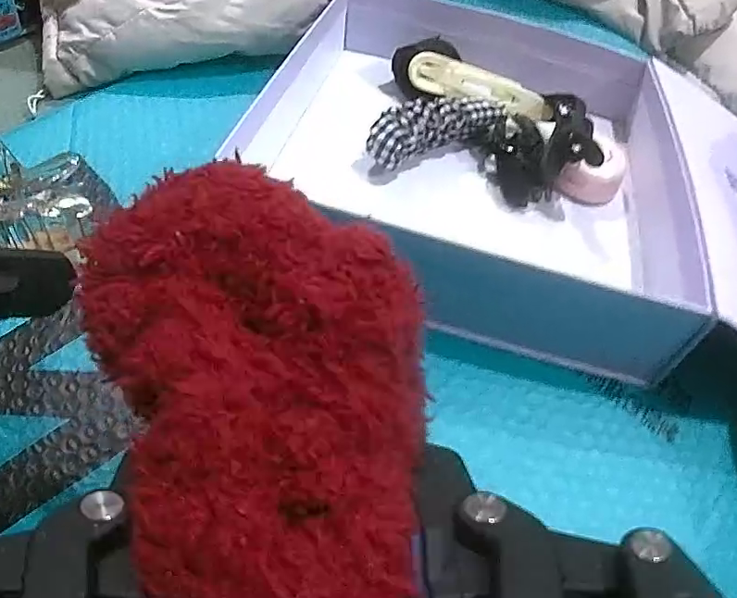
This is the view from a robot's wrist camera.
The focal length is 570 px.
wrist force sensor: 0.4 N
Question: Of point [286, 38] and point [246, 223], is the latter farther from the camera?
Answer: no

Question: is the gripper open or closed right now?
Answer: can't tell, fingertips mostly hidden

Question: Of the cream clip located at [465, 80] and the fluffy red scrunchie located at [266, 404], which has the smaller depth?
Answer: Checking the cream clip located at [465, 80] against the fluffy red scrunchie located at [266, 404], the one with less depth is the fluffy red scrunchie.

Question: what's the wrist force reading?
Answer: The wrist force sensor reads 0.4 N.

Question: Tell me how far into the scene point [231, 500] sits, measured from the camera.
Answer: In this image, the depth of point [231, 500] is roughly 75 mm.

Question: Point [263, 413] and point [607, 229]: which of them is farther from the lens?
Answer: Of point [263, 413] and point [607, 229], the one sitting further away is point [607, 229].

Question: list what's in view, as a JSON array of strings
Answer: ["fluffy red item", "open lilac box", "pale yellow clip", "black and white checked hair accessory", "shiny black hair accessory", "round pink item", "turquoise padded sheet", "clear plastic packaging", "off-white padded fabric", "black gripper parts"]

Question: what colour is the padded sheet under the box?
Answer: It's turquoise blue.

